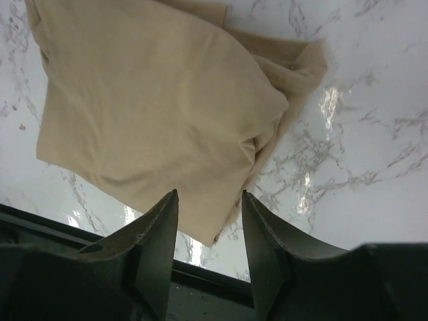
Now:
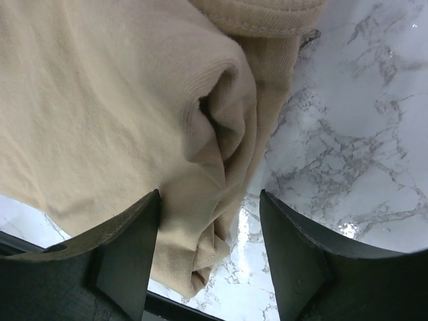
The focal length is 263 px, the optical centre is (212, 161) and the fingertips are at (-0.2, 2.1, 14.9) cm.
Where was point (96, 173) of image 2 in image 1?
[162, 153]
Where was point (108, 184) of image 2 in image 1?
[169, 161]
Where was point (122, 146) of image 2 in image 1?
[188, 136]
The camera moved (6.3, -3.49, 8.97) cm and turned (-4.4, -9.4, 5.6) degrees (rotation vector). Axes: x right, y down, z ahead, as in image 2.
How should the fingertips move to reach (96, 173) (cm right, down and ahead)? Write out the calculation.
Same point in image 1: (162, 153)
Lens distortion: small
Without the rotation = (162, 153) rotated by (4.4, 9.4, -5.6) degrees = (204, 136)
Shift in x = 204 - 96 = 108 px
Pixels from centre = 204 - 212 = -8 px
Depth = (focal length * move right - pixels from centre * move ahead) / shift = (263 * 6.3 - (-8) * 8.97) / 108 = (1656.9 - (-71.76)) / 108 = 1728.66 / 108 = 16.0 cm
Right of the camera = (x - centre x) * depth / focal length = (96 - 212) * 16.0 / 263 = -7.1 cm
Down from the camera = (y - centre y) * depth / focal length = (173 - 161) * 16.0 / 263 = 0.7 cm
Offset = (right, down, depth) - fingertips = (-7.1, 0.7, 16.0) - (-0.2, 2.1, 14.9) = (-6.9, -1.4, 1.1) cm
Between the fingers? no
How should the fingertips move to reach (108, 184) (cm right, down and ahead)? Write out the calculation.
Same point in image 1: (169, 161)
Lens distortion: small
Without the rotation = (169, 161) rotated by (4.4, 9.4, -5.6) degrees = (212, 143)
Shift in x = 212 - 108 = 104 px
Pixels from centre = 212 - 212 = 0 px
Depth = (focal length * move right - pixels from centre * move ahead) / shift = (263 * 6.3 - 0 * 8.97) / 104 = (1656.9 - 0) / 104 = 1656.9 / 104 = 15.9 cm
Right of the camera = (x - centre x) * depth / focal length = (108 - 212) * 15.9 / 263 = -6.3 cm
Down from the camera = (y - centre y) * depth / focal length = (184 - 161) * 15.9 / 263 = 1.4 cm
Offset = (right, down, depth) - fingertips = (-6.3, 1.4, 15.9) - (-0.2, 2.1, 14.9) = (-6.1, -0.7, 1.0) cm
Between the fingers? no
